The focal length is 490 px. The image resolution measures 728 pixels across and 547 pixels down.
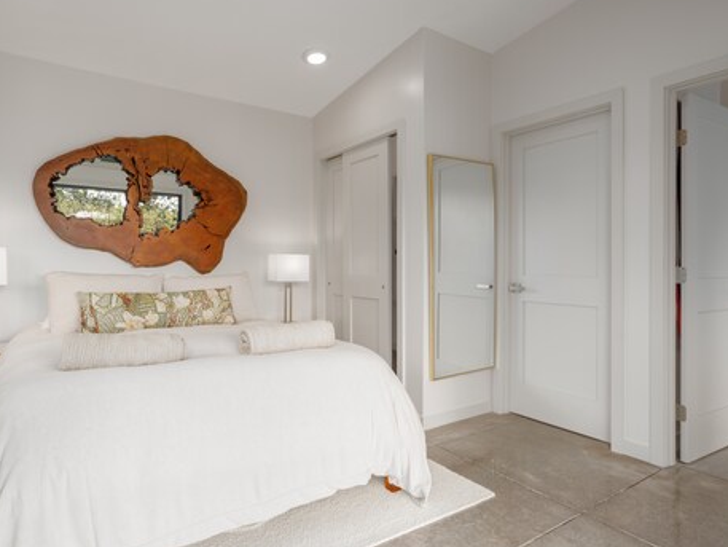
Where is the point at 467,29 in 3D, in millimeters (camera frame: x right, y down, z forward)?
(687, -1634, 3262)

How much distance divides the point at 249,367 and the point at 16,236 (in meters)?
2.29

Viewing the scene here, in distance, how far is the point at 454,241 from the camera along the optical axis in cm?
337

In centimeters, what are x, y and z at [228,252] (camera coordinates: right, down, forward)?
(-113, -17, 397)

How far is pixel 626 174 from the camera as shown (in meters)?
2.86

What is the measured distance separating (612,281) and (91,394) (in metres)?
2.75

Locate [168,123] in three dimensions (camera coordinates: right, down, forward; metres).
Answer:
(-1.53, -1.17, 3.69)

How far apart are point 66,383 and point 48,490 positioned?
335 mm

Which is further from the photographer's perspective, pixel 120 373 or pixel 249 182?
pixel 249 182

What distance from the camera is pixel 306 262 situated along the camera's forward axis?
12.7 feet

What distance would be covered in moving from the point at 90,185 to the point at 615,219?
11.3ft

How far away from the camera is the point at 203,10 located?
111 inches

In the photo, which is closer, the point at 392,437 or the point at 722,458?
the point at 392,437

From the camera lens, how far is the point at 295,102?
412 centimetres

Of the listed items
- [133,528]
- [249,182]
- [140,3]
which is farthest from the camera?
[249,182]

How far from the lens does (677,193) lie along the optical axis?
9.03ft

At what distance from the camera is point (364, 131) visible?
3.73 m

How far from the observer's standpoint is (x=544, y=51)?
3280mm

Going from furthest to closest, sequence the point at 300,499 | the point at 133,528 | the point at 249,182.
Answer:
the point at 249,182
the point at 300,499
the point at 133,528

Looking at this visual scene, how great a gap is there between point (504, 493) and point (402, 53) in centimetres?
279

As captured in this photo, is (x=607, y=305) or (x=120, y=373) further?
(x=607, y=305)

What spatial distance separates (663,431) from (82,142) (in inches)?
161

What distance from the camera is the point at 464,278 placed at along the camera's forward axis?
11.2ft
